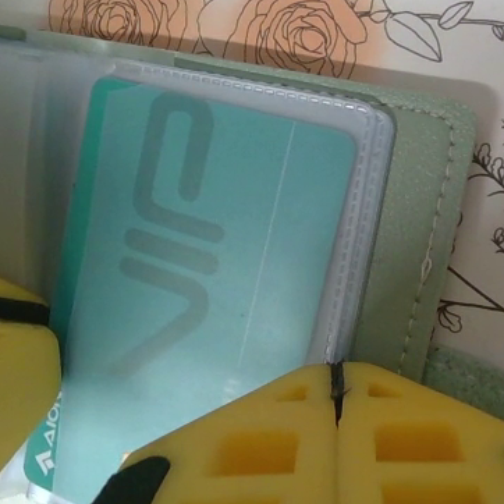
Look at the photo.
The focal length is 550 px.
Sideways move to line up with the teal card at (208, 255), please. left: 23 millimeters
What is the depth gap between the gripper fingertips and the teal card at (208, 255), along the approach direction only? about 16 millimeters
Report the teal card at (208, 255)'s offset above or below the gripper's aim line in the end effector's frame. up: 18 millimeters
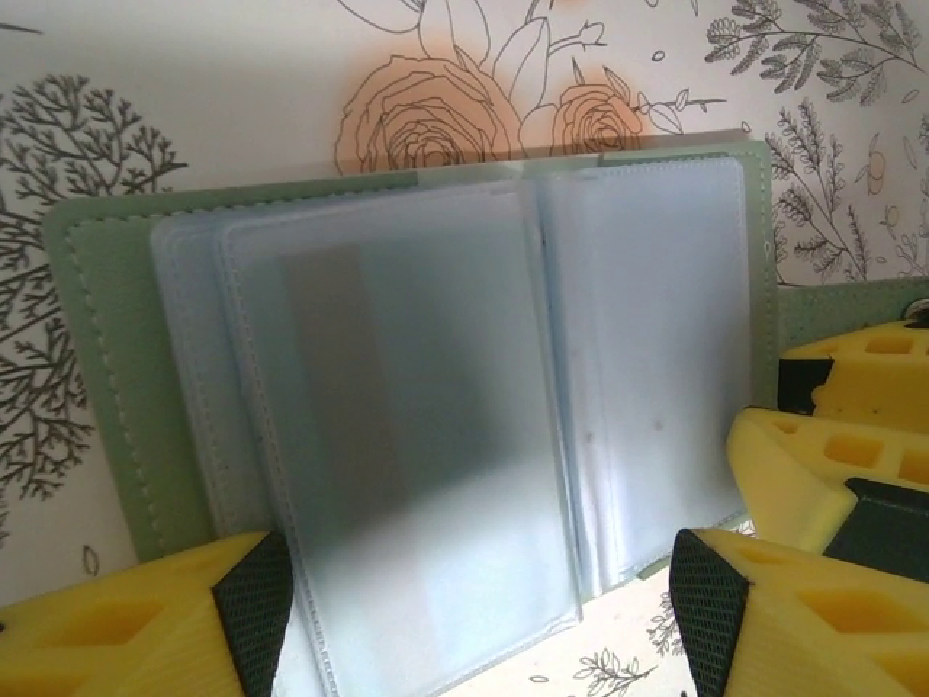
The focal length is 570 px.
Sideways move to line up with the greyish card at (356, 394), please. left: 21 millimeters
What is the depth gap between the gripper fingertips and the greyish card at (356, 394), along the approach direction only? about 15 millimeters
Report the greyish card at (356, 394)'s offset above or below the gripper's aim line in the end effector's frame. up: 23 millimeters
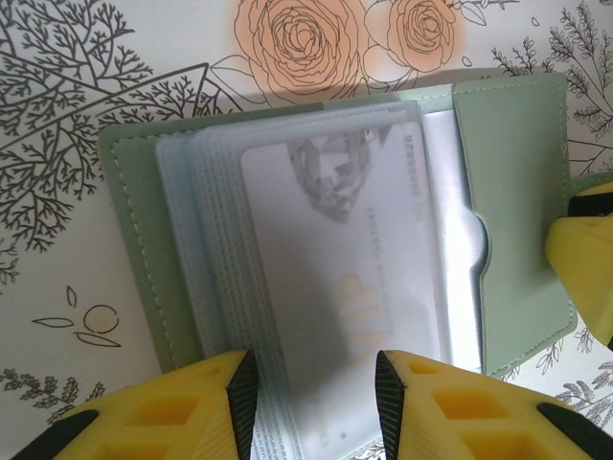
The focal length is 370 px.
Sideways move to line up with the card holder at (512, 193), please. right: 70 millimeters
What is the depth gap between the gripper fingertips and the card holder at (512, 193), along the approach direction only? about 55 millimeters
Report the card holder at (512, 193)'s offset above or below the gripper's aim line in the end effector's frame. up: 26 millimeters
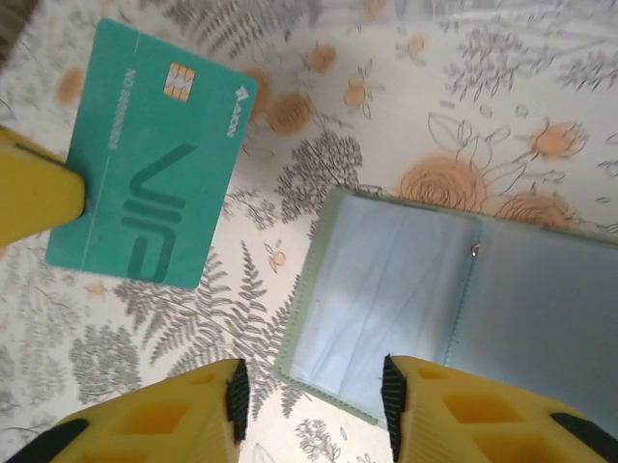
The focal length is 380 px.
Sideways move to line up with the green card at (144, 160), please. left: 59 millimeters
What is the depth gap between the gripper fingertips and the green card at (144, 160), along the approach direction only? about 59 millimeters
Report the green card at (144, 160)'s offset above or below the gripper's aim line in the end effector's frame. up: 39 millimeters
